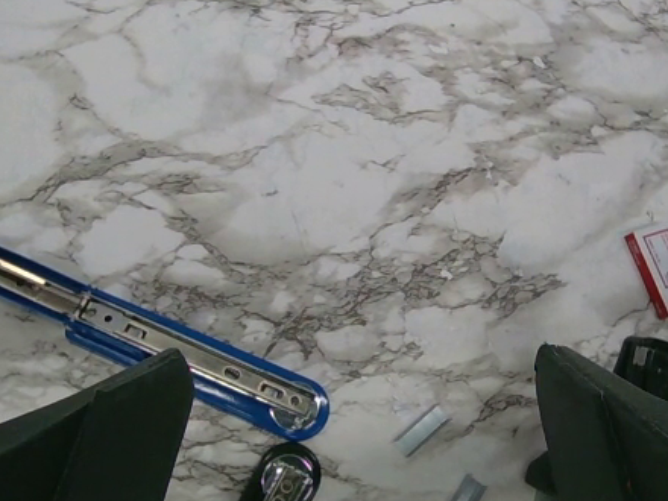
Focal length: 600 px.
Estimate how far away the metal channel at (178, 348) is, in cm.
32.2
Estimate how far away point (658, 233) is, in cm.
45.1
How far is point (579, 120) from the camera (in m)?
0.474
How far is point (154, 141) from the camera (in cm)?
37.2
